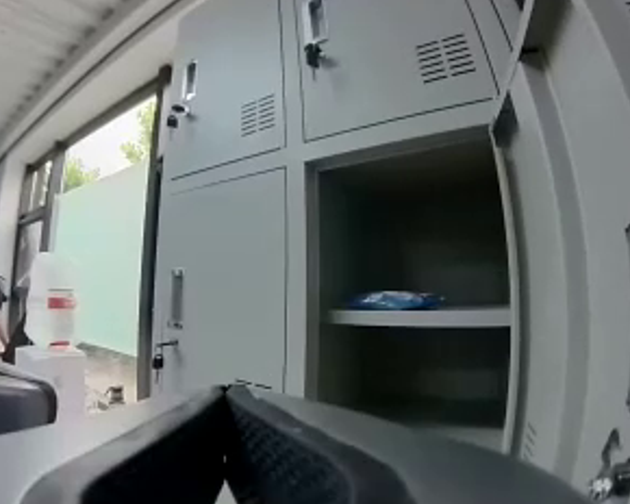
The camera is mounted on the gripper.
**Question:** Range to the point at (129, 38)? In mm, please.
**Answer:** 1537 millimeters.

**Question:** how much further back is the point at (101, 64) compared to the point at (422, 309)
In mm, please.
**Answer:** 1219 millimeters.

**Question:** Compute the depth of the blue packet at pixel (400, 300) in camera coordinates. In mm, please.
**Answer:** 460 millimeters.

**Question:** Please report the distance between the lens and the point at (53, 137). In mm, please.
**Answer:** 2331 millimeters.

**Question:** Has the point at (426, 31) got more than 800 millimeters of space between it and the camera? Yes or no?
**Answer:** No.

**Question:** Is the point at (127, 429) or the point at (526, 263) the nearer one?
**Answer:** The point at (127, 429).

